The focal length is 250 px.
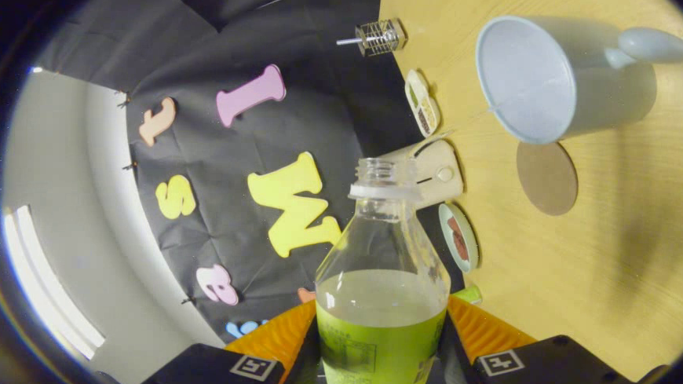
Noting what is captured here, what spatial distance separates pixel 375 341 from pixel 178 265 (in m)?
1.297

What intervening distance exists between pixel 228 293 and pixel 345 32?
1.292m

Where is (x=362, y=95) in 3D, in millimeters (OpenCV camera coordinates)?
(57, -342, 728)

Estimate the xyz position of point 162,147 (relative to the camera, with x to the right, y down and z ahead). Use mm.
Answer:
(-804, -221, 886)

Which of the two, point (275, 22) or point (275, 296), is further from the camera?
point (275, 296)

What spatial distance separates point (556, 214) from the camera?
0.702 ft

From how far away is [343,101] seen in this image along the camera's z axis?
0.743 meters

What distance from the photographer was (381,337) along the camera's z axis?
8.4 centimetres

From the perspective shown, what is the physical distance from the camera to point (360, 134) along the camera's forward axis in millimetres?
758

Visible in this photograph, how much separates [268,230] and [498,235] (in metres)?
0.744

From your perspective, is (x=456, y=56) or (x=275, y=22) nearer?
(x=456, y=56)

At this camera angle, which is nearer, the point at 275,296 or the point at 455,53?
the point at 455,53

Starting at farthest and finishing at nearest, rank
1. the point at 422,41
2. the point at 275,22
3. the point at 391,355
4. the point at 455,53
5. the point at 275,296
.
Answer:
the point at 275,296
the point at 275,22
the point at 422,41
the point at 455,53
the point at 391,355

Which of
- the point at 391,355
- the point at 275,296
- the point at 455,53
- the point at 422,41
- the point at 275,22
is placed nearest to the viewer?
the point at 391,355

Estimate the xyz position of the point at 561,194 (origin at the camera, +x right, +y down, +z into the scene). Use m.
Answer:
(0.237, 0.003, 0.197)

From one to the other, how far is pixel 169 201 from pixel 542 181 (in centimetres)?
121.1

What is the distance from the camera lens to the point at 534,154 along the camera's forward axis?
235 mm

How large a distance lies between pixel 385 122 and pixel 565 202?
2.004 feet

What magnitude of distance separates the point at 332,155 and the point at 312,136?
0.099 m

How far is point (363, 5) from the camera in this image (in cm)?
63.8

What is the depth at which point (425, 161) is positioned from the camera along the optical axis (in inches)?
18.76

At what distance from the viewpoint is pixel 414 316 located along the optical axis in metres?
0.086

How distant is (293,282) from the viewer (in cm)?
92.8
